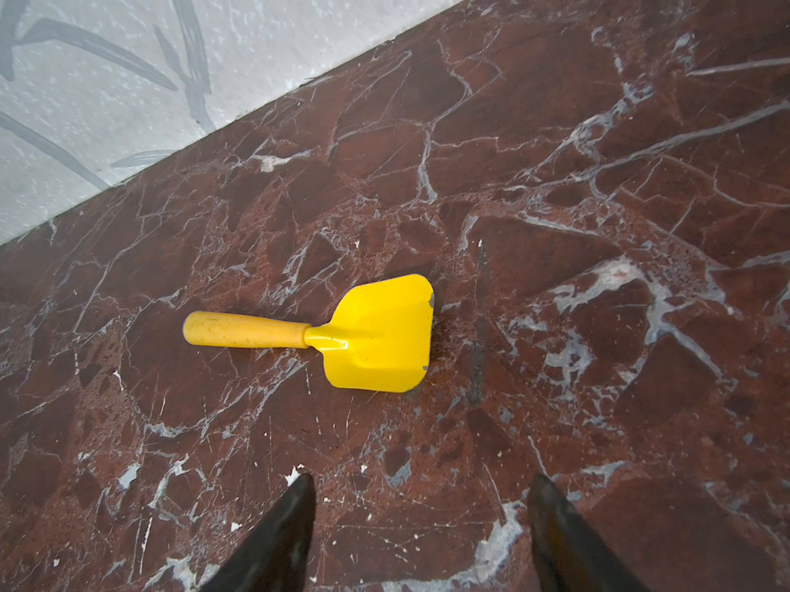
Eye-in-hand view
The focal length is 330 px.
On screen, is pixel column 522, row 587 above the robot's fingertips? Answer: no
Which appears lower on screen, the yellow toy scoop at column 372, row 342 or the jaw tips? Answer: the jaw tips
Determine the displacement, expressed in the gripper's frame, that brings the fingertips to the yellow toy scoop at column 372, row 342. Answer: left by 29 millimeters; down by 40 millimeters; forward by 130 millimeters
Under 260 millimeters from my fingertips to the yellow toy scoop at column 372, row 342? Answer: yes
